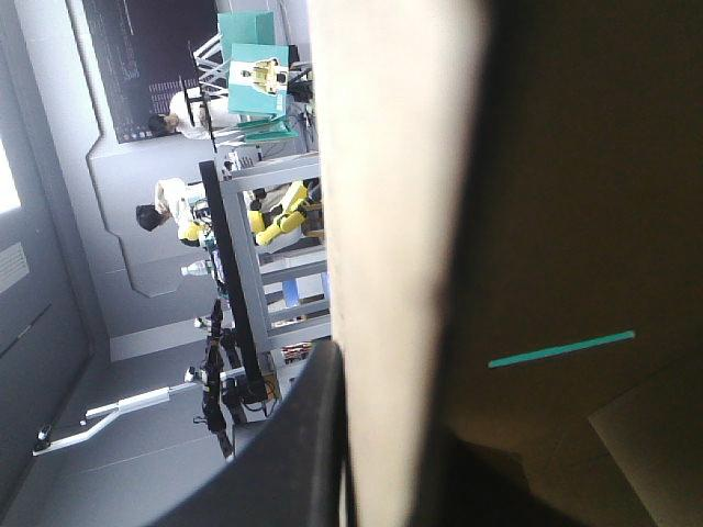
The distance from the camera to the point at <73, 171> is 5.283 m.
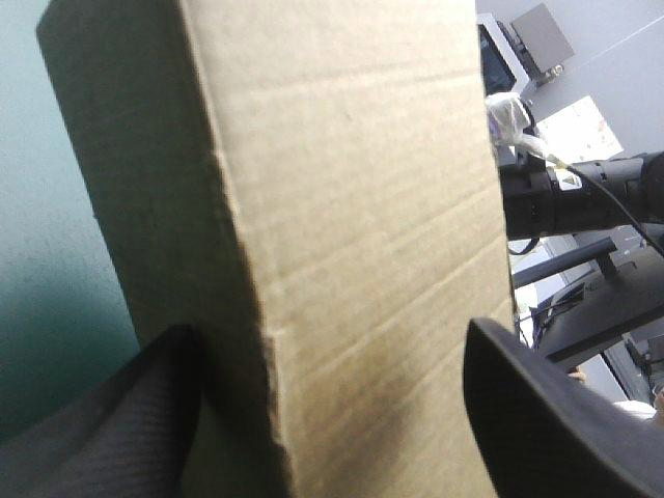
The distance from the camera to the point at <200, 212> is 0.098 m.
